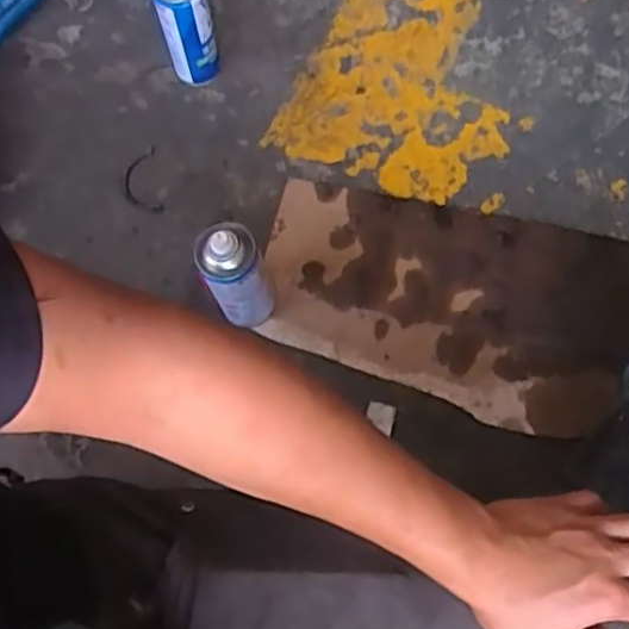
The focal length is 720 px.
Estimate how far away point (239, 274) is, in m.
0.756
